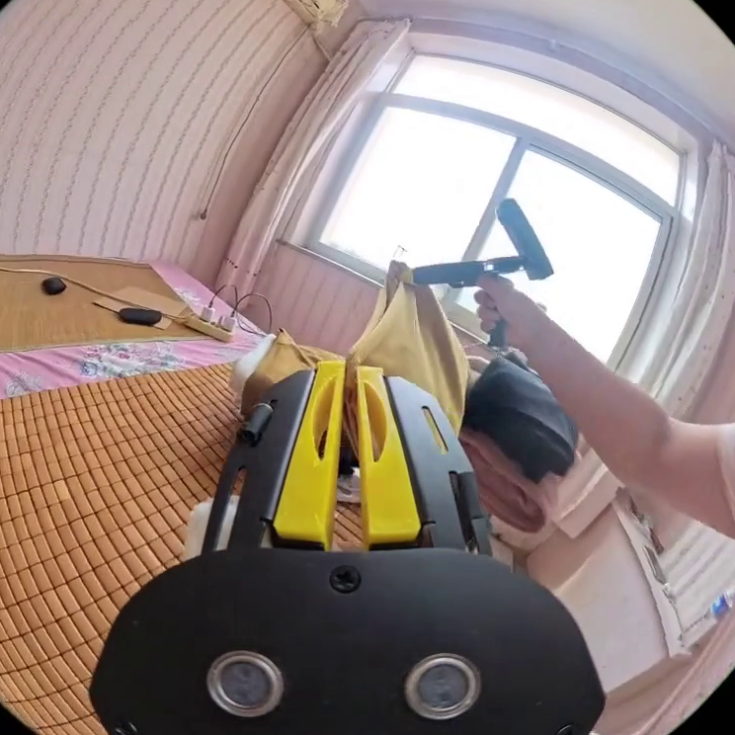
Operator: Estimate the camera's range to the point at (144, 195). (Unit: meters) Roughly is fine.
Robot: 1.01m
Operator: Check which of the point at (137, 446) and the point at (204, 180) is farther from the camera.
Robot: The point at (204, 180)
Operator: Next: the point at (186, 232) or the point at (133, 223), which is closer to the camera?
Robot: The point at (133, 223)
Operator: What is the distance between the camera and the point at (302, 442), in meters? Roughly is fine.
Robot: 0.08m
Operator: What is the depth value of the point at (112, 370), in meters? Roughly is fine.
Robot: 0.57m
Operator: Straight-line distance, the point at (112, 370) to the point at (204, 180), in meters? Roughly is fine.
Robot: 1.35m
